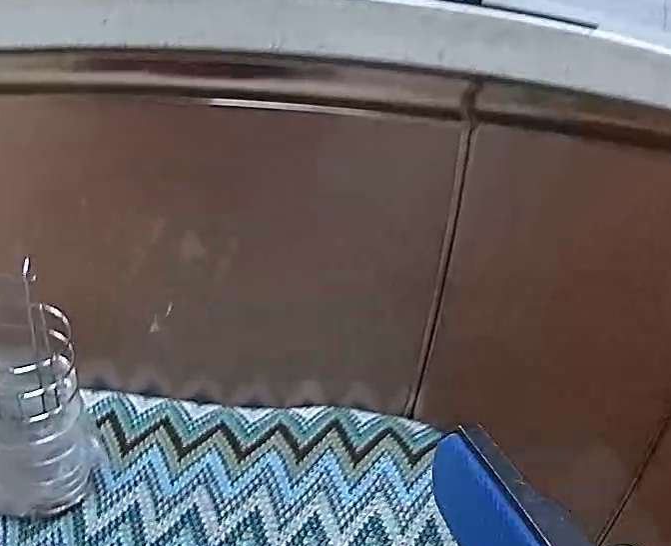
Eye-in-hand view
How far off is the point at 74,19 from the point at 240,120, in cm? About 14 cm, straight-line.
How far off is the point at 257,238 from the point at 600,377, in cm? About 35 cm, straight-line.
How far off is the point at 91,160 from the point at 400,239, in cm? About 24 cm, straight-line.
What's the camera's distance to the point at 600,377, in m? About 0.54 m.
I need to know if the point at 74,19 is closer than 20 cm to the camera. no
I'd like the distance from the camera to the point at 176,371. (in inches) Looks like 20 in.
